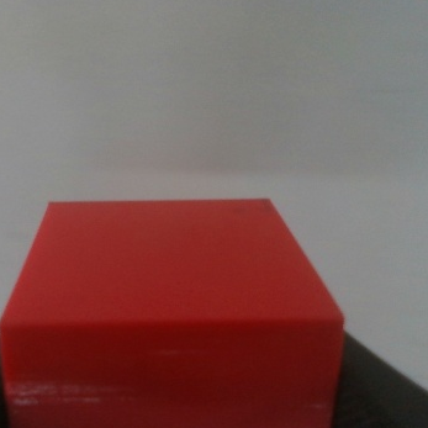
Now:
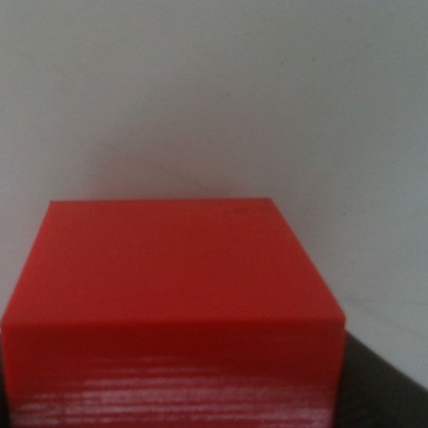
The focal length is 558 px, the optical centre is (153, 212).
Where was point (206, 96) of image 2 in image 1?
out of view
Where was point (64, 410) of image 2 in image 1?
moved
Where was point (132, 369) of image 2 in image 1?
moved
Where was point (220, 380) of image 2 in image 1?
moved
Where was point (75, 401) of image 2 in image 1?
moved
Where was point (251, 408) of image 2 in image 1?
moved
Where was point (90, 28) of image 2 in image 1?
out of view
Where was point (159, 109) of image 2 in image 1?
out of view
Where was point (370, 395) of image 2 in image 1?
on the gripper
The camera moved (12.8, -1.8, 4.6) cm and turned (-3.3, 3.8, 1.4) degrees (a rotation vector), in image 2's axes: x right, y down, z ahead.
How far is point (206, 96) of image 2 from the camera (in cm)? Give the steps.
Same point in image 1: out of view, so can't triangulate
Depth ≈ 12.9 cm
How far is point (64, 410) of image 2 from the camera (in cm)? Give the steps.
Same point in image 1: it moved, so can't triangulate
Depth ≈ 8.5 cm
